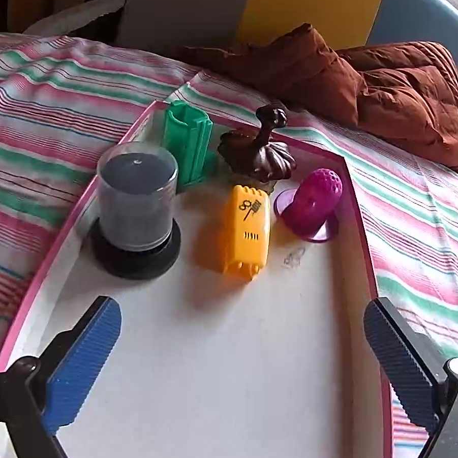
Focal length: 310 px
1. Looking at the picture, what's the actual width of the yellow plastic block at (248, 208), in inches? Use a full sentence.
The yellow plastic block at (248, 208) has a width of 1.0 inches.
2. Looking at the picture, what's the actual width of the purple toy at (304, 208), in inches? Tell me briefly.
The purple toy at (304, 208) has a width of 2.0 inches.
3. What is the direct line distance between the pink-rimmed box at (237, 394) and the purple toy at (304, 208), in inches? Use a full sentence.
The purple toy at (304, 208) lies at a distance from the pink-rimmed box at (237, 394) of about 5.6 inches.
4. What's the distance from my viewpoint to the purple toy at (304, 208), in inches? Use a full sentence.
From where the picture was taken, the purple toy at (304, 208) is about 9.3 inches away.
